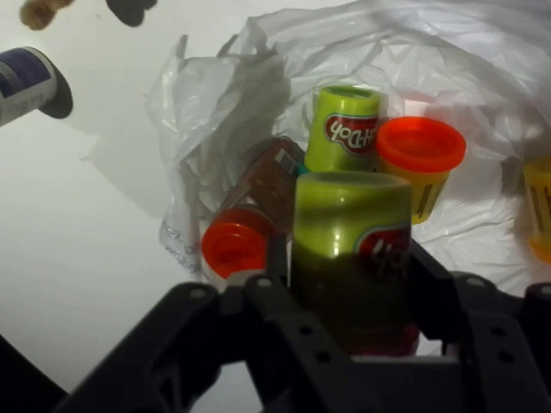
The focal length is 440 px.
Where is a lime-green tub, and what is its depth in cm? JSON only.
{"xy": [349, 213], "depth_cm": 13.5}
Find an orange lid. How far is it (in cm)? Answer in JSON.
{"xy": [421, 144], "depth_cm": 25.5}
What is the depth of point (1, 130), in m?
0.402
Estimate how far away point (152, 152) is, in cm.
36.3
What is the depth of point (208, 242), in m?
0.244
